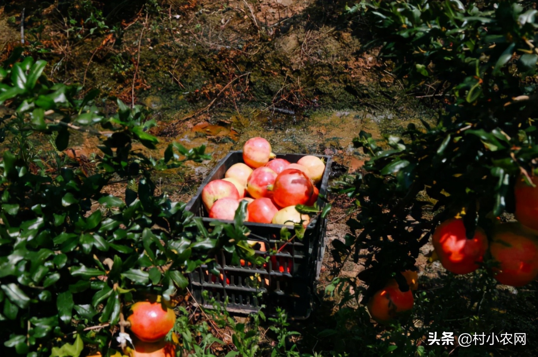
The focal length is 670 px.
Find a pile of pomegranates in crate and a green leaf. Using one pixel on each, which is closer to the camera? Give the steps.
Pile of pomegranates in crate: at (265, 186), depth ≈ 168.3 cm
Green leaf: at (85, 272), depth ≈ 116.2 cm
Compare the depths: 116.2 < 168.3
Closer to the camera: green leaf
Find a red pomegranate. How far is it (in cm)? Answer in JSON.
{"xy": [459, 246], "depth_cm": 116.6}
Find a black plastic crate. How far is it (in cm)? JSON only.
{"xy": [273, 274], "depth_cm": 151.4}
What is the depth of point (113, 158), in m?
1.202
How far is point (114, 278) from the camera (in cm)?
117.4
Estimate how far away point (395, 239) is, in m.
1.326
